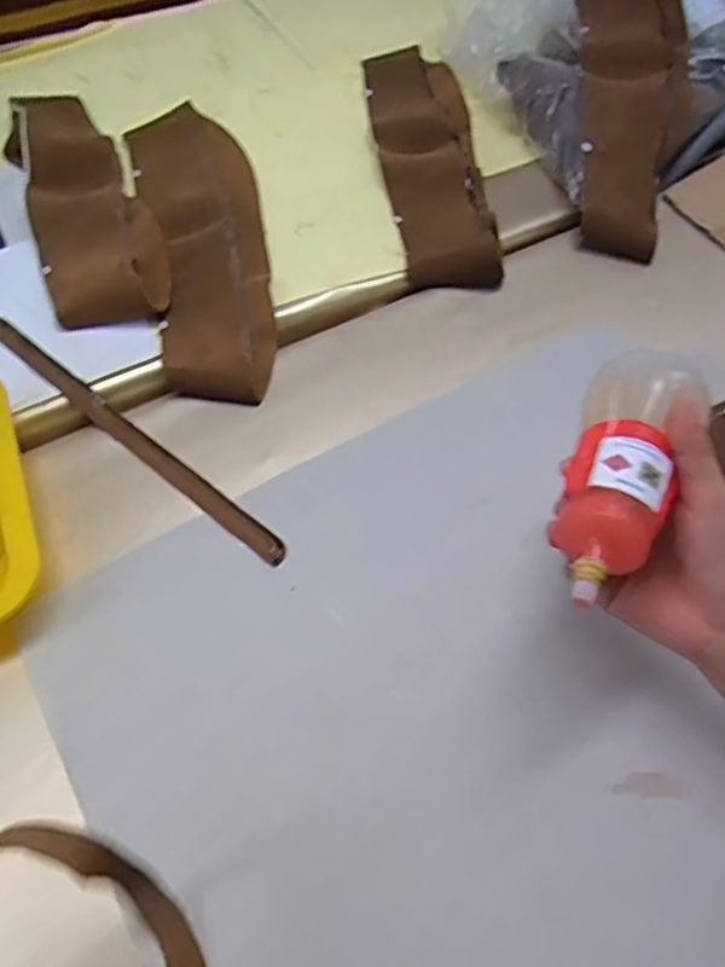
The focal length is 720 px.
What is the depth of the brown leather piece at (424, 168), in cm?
67.8
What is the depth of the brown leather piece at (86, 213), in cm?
63.3
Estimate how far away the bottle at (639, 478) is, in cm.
36.9
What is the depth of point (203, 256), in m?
0.610
